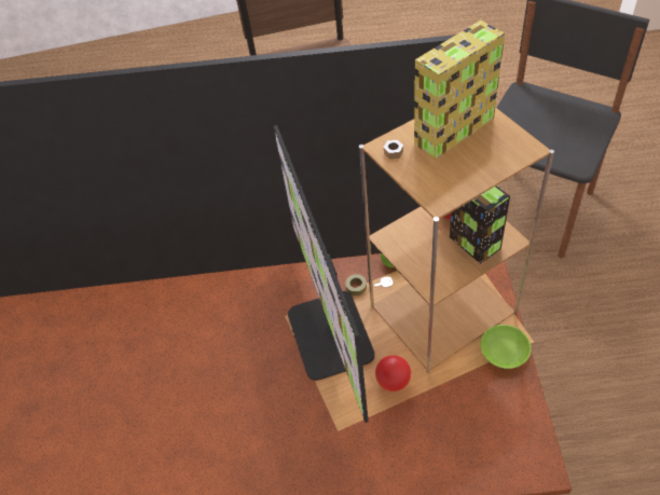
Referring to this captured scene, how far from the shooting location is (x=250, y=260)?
2372 mm

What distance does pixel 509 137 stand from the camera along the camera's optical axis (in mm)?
1298

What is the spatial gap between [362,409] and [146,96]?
3.210 ft

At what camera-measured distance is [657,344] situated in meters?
2.443

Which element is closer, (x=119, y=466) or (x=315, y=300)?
(x=119, y=466)

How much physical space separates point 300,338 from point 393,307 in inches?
9.60

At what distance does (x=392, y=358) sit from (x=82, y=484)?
0.726 m

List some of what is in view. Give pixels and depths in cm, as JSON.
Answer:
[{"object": "bowl", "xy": [505, 346], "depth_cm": 164.2}, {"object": "nut", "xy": [393, 152], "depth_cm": 127.5}, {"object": "monitor", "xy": [332, 299], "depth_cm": 136.9}]

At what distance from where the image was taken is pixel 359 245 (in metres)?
2.353

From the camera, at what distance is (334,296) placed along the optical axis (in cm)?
131.4

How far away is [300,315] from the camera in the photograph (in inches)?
68.58

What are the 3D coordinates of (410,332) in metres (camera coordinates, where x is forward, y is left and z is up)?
(1.688, -0.197, -0.209)

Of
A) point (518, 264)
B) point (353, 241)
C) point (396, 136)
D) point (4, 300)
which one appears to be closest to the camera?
point (396, 136)

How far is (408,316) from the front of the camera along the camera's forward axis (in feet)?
5.632

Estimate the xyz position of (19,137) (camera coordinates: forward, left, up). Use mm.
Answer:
(1883, 821, 292)

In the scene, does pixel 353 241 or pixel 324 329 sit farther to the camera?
pixel 353 241

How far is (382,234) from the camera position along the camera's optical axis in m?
1.532

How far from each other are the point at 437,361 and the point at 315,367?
0.290 metres
